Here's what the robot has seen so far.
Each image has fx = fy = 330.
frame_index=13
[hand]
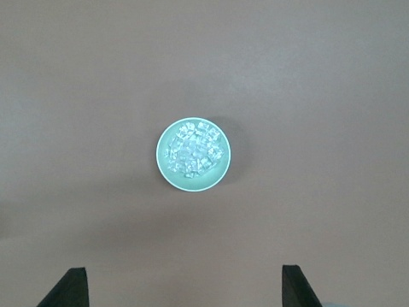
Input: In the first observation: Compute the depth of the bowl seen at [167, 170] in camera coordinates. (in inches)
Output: ~24.3 inches
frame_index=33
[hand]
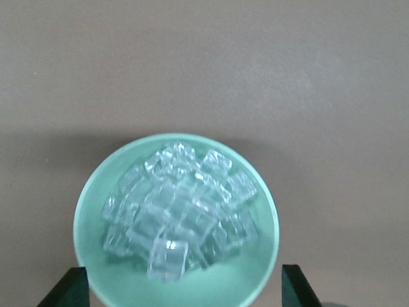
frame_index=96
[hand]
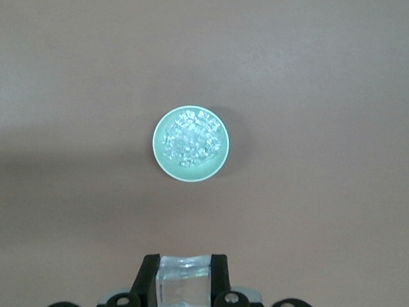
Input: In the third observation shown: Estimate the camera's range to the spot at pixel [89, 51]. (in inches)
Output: ~24.1 inches
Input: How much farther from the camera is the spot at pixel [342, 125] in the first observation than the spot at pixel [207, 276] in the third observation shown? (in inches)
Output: 18.9 inches
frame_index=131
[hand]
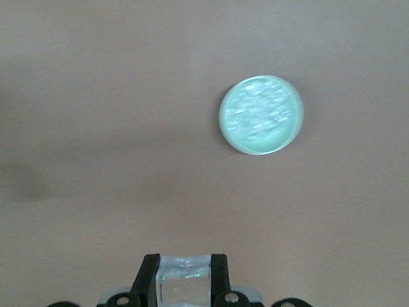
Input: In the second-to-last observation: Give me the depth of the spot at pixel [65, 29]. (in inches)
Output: ~24.0 inches
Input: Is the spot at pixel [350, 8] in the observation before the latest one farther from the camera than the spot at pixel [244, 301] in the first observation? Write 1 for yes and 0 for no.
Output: 0
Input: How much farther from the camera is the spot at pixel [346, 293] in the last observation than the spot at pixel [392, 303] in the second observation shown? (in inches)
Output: 16.4 inches
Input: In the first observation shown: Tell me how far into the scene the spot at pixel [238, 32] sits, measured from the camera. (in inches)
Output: ~24.3 inches
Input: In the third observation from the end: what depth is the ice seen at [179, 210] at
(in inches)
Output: ~9.4 inches
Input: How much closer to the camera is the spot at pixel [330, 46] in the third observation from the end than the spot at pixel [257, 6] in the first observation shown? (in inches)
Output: 14.3 inches
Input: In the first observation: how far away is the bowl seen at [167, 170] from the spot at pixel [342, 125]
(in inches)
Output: ~13.5 inches
